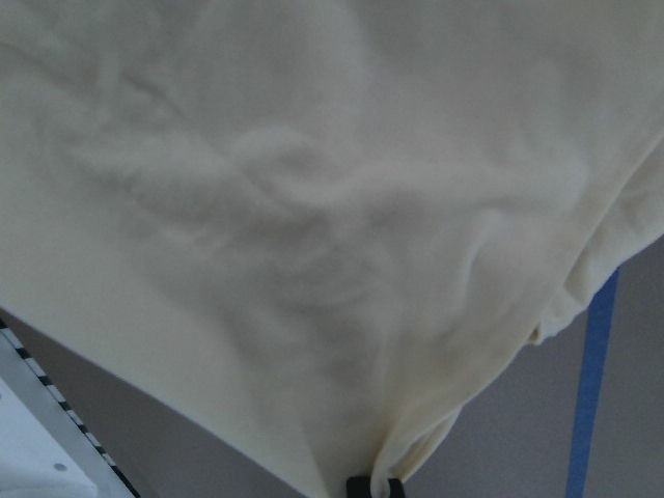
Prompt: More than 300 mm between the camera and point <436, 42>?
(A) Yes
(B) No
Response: (B) No

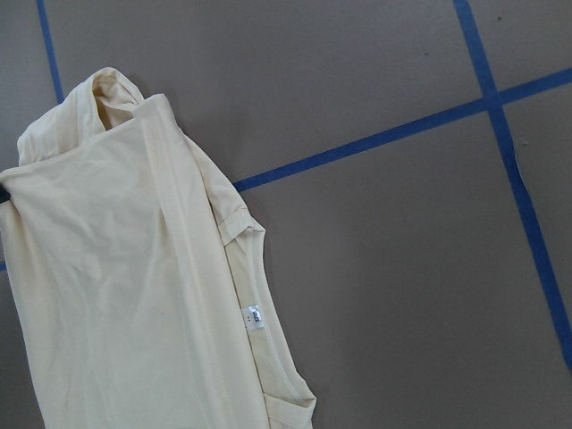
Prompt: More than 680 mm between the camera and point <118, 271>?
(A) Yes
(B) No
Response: (B) No

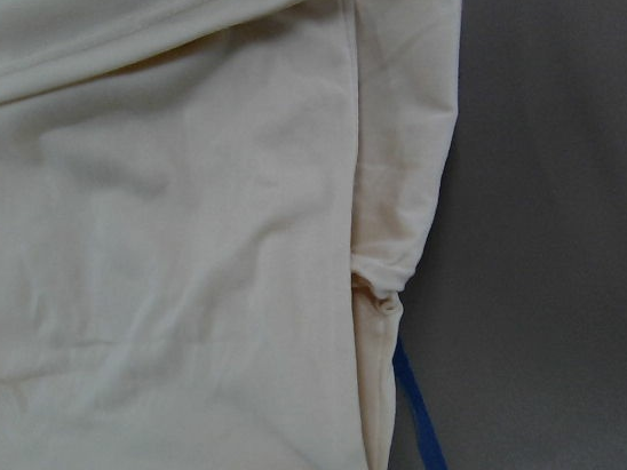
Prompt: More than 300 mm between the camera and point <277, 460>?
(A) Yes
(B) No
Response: (B) No

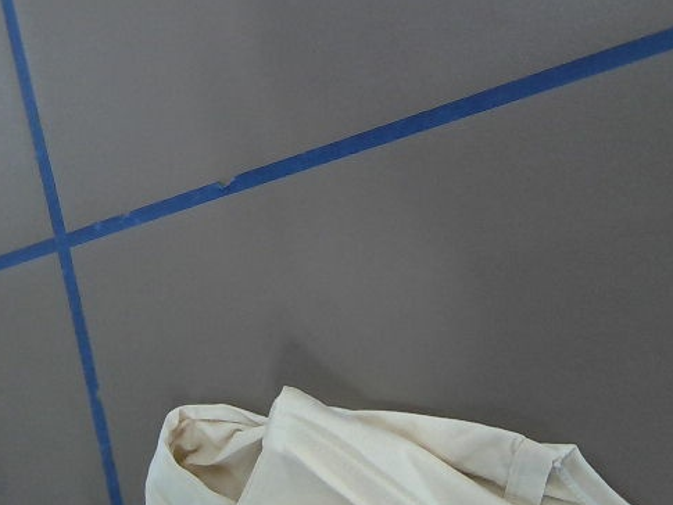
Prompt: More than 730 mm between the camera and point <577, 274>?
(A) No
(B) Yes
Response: (A) No

